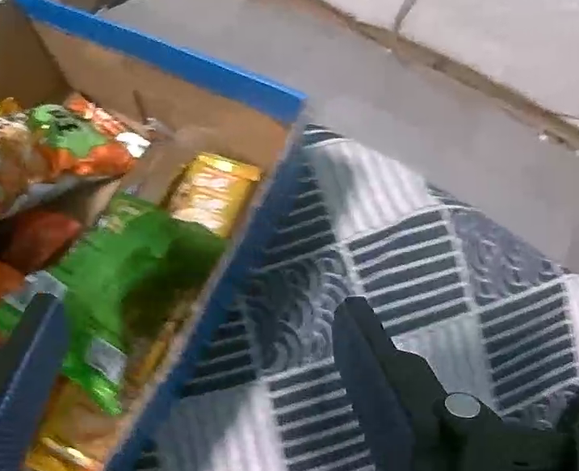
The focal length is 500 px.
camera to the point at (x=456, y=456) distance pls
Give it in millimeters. approximately 76 millimetres
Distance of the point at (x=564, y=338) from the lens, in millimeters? approximately 304 millimetres
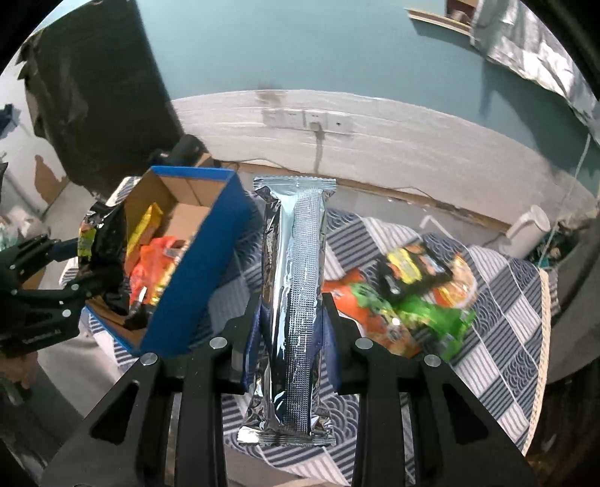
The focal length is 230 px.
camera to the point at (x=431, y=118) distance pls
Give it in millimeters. approximately 548 millimetres
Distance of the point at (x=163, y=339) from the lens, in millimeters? approximately 246 millimetres
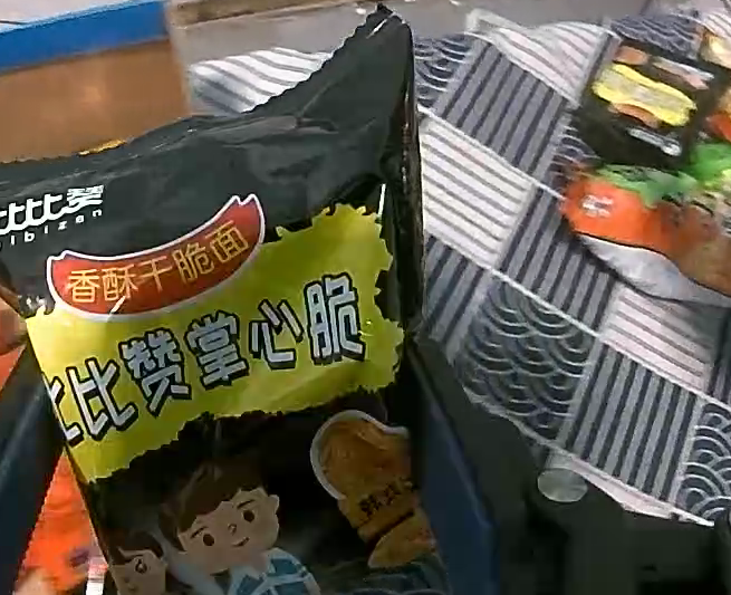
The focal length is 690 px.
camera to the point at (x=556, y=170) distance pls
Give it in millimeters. approximately 403 millimetres
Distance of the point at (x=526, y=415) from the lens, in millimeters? approximately 328 millimetres
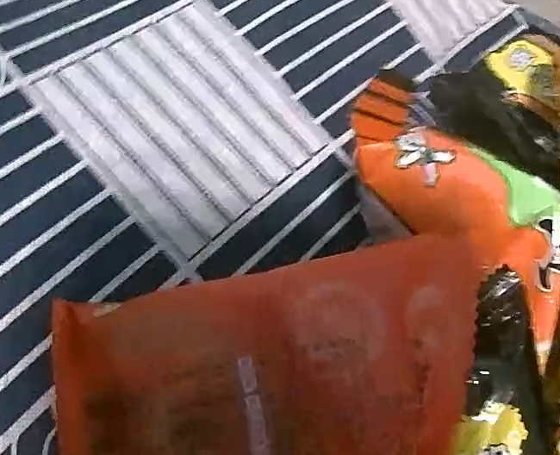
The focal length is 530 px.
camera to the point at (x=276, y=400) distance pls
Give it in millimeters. approximately 102 millimetres
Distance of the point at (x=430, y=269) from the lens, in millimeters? approximately 111 millimetres
